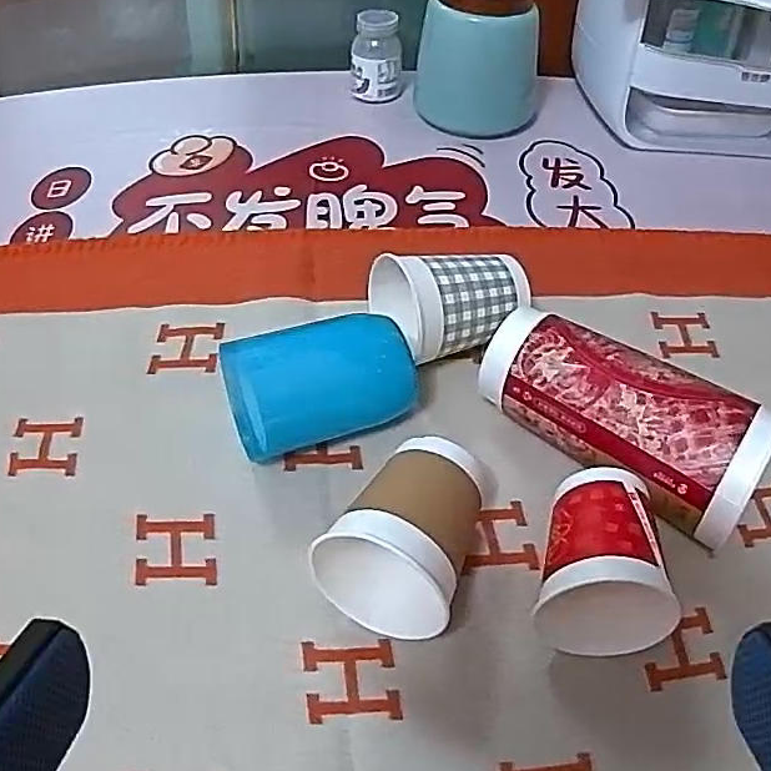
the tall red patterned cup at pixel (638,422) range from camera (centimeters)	40.2
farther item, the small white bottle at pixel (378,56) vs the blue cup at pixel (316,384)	small white bottle
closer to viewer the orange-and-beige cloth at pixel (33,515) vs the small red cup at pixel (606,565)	small red cup
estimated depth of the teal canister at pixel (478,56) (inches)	24.8
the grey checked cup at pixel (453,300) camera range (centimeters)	46.7
